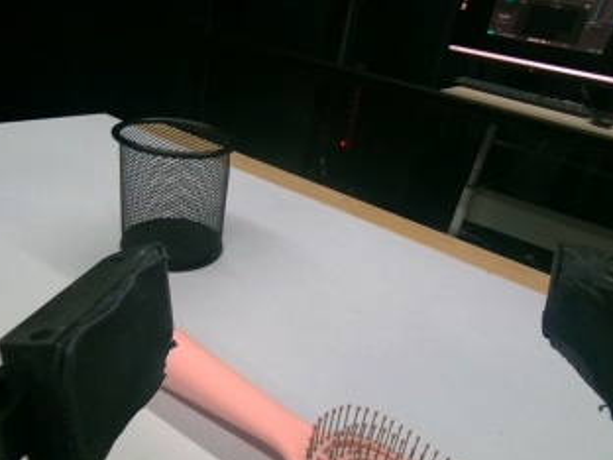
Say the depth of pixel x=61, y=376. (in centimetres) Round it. approx. 5 centimetres
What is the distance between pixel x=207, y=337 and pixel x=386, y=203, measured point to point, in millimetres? approx. 1633 millimetres
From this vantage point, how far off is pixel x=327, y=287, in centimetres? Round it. approx. 36 centimetres
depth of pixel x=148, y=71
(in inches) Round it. approx. 53 inches
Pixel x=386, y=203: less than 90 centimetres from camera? no
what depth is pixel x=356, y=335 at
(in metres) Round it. approx. 0.31 metres
